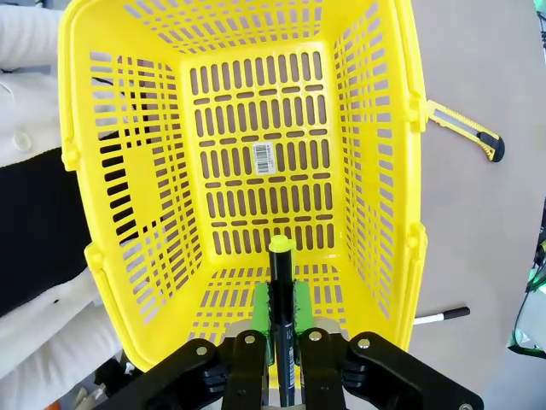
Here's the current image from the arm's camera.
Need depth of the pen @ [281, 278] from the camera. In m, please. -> approximately 0.136 m
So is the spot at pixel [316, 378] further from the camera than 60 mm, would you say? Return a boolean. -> true
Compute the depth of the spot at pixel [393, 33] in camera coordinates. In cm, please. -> approximately 16.5 cm
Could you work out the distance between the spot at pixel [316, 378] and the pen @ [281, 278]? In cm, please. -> approximately 6.1 cm
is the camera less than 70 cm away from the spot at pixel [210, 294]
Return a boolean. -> true
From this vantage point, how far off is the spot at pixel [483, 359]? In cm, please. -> approximately 44.7 cm
